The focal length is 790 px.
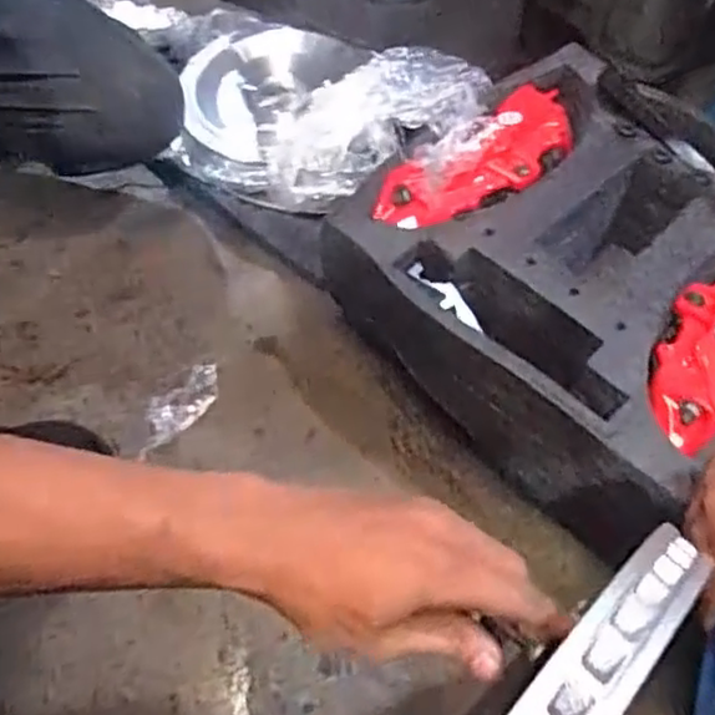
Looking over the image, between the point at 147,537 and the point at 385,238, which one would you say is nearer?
the point at 147,537

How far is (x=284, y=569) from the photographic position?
15.62 inches

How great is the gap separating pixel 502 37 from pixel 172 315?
1.761 feet

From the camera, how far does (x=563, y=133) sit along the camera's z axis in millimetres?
834

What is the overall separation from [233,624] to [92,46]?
0.564 meters

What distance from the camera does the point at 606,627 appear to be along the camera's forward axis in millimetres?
367

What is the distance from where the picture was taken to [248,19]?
1.006 meters

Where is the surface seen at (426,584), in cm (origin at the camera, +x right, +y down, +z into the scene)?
(3.4, 10.0, 39.3)

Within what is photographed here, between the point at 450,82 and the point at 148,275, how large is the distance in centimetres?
39.9

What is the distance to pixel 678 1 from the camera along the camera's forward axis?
1082 mm

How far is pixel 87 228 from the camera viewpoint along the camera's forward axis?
944mm

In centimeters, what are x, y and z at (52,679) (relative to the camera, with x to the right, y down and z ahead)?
(-23.5, 23.9, 70.3)

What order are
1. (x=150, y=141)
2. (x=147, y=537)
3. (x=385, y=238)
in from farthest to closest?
(x=150, y=141)
(x=385, y=238)
(x=147, y=537)

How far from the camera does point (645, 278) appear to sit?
705 mm

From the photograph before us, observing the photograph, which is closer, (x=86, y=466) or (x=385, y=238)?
(x=86, y=466)

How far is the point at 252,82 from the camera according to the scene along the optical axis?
3.250 ft

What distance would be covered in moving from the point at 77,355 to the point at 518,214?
47.1 centimetres

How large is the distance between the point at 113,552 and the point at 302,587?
0.086 metres

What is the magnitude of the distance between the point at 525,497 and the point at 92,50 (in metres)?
0.617

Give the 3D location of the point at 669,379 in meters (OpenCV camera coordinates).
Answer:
(0.273, 0.014, 0.685)

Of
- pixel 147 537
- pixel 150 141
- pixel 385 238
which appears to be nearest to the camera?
pixel 147 537

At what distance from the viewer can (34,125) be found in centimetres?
79.4

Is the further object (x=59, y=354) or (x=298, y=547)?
(x=59, y=354)
